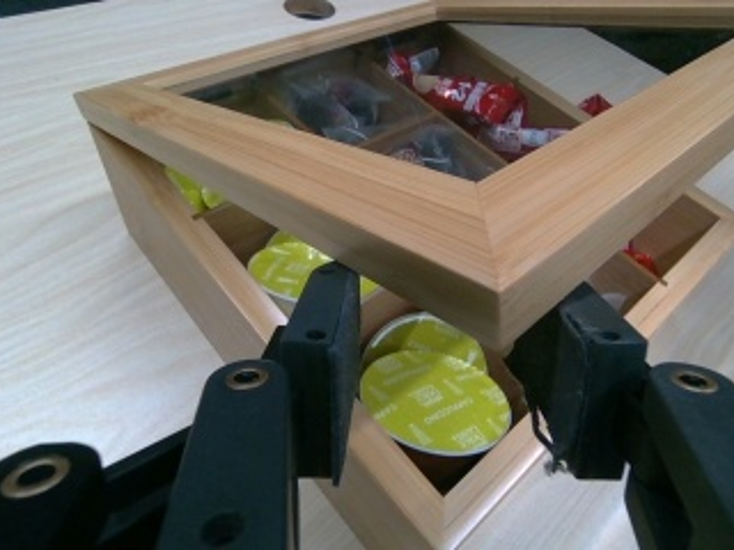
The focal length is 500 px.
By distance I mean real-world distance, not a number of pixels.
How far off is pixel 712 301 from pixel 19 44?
0.521 metres

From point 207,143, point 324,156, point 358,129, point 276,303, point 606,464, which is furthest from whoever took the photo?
point 358,129

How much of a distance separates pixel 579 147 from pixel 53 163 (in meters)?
0.318

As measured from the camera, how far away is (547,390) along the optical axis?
0.087m

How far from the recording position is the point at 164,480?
6.8 cm

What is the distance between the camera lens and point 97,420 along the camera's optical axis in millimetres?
221

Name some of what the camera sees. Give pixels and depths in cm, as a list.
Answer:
- green capsules (434, 399): 16.9 cm

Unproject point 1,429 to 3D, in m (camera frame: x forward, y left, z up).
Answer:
(0.215, 0.151, -0.064)

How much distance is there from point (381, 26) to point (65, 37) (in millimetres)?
267

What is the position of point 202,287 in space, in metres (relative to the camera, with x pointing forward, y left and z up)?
(0.202, 0.065, -0.005)

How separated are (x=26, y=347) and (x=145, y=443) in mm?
77

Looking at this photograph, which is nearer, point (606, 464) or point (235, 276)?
point (606, 464)

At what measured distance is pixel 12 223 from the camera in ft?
0.928

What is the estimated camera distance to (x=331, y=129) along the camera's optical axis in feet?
0.821

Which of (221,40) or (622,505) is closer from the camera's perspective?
(622,505)

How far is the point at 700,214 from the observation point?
0.243 m

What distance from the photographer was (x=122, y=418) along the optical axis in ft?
0.731

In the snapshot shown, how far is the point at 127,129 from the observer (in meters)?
0.193
